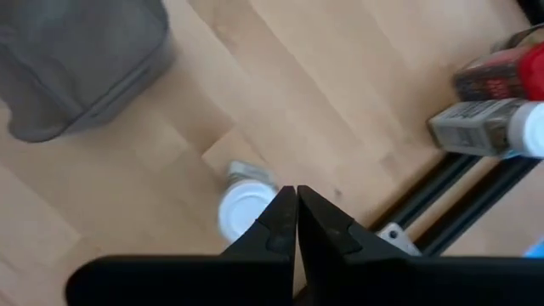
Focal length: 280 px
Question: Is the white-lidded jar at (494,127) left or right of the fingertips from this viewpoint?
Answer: Right

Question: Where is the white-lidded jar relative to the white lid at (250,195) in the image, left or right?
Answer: Right

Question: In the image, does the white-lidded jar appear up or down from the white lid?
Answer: Up

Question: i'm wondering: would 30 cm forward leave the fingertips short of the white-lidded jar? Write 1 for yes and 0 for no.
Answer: 0

